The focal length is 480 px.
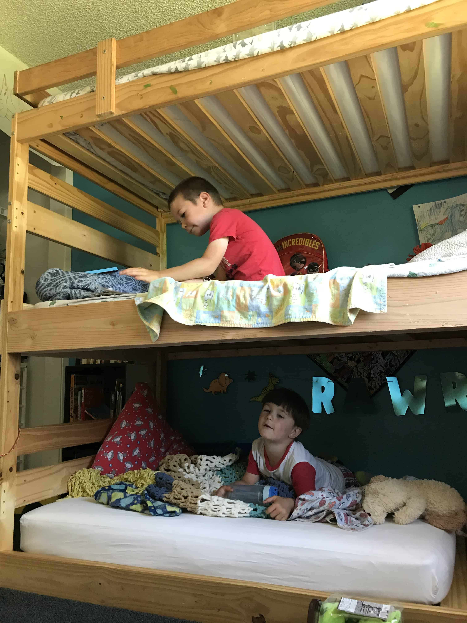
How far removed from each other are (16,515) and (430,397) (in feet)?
5.97

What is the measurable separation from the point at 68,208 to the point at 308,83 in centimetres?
181

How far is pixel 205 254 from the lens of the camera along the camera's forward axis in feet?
4.92

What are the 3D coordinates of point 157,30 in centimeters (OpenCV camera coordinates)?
(-21, -79, 136)

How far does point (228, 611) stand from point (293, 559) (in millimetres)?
193

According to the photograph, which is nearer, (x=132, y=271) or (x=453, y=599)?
(x=453, y=599)

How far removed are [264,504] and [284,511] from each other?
0.35 ft

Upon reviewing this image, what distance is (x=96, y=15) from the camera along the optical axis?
2.04 meters

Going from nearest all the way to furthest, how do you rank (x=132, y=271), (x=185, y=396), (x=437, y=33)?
(x=437, y=33)
(x=132, y=271)
(x=185, y=396)

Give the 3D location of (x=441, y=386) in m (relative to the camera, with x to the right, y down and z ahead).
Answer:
(0.77, 0.27, 1.78)

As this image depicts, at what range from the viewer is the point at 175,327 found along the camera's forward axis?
1242mm

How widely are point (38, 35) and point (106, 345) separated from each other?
1.67 m

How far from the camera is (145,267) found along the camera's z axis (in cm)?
226

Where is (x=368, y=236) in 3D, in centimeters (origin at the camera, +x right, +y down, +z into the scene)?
(56, -31, 203)

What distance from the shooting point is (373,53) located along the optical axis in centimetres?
126

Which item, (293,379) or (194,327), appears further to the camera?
(293,379)

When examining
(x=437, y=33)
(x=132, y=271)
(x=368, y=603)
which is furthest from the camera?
(x=132, y=271)

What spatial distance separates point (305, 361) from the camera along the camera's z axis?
207 cm

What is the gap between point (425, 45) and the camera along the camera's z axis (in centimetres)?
124

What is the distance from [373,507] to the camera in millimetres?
1219

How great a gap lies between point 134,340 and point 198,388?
1.01 metres

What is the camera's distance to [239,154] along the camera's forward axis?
180cm
